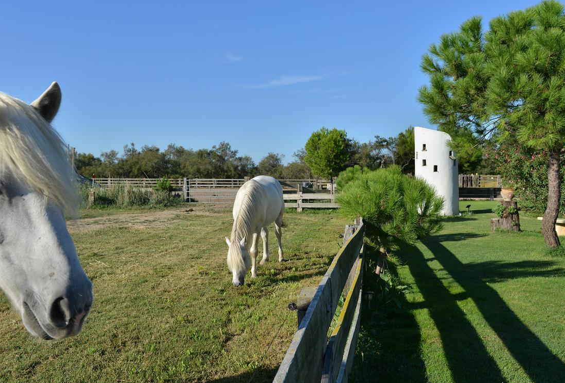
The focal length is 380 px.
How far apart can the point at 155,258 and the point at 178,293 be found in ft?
8.31

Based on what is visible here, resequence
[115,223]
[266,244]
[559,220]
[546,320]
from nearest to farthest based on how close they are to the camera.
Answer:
[546,320], [266,244], [559,220], [115,223]

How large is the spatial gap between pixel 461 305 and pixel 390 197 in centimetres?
175

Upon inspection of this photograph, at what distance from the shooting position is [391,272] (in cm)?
671

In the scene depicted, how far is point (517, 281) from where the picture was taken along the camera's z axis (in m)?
6.17

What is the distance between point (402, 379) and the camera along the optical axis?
10.8 feet

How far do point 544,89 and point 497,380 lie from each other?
5327 mm

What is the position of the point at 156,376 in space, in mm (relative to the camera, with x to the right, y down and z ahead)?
(-1062, 1547, 3196)

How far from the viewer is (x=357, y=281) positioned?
3521mm

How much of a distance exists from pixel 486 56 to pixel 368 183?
4.00 m

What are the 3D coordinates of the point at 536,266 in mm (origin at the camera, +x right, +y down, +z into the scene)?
(4778, 1412, 7164)

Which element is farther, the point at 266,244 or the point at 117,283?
the point at 266,244

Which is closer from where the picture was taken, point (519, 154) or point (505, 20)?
point (505, 20)

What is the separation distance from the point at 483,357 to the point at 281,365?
338 cm

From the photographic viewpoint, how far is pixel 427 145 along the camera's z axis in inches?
666

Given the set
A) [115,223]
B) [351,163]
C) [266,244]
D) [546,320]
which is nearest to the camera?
[546,320]

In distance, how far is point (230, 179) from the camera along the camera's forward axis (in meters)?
28.1

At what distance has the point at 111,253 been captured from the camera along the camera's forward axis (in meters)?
8.11

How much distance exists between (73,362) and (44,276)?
2802 millimetres

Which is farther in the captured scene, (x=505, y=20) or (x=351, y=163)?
(x=351, y=163)

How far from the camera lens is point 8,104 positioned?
53.2 inches

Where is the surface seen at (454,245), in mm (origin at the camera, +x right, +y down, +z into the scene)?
(4365, 1381, 9645)

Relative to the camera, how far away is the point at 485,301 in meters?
5.25
